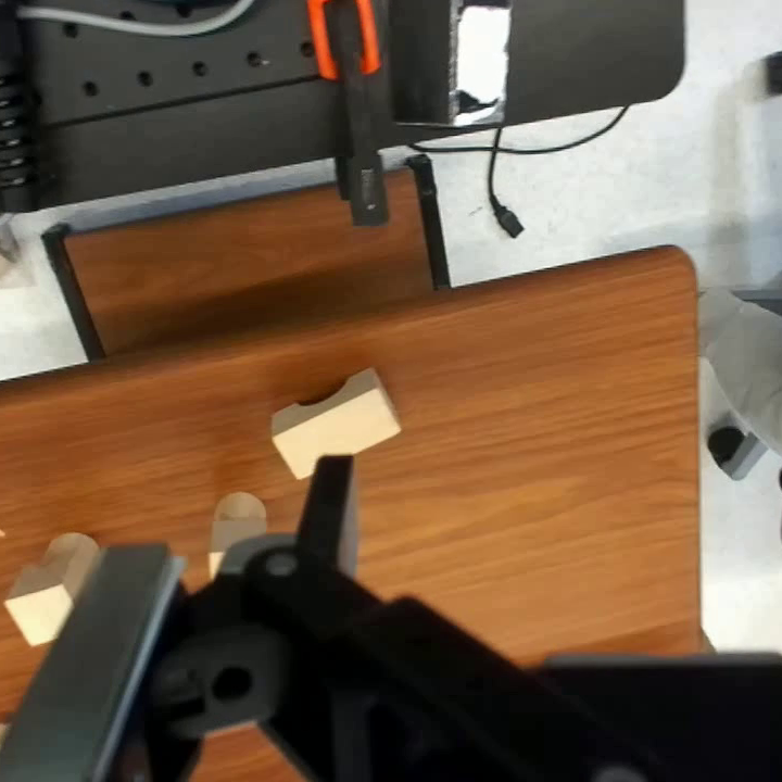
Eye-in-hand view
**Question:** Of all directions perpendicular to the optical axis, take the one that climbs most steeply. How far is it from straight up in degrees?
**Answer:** 66

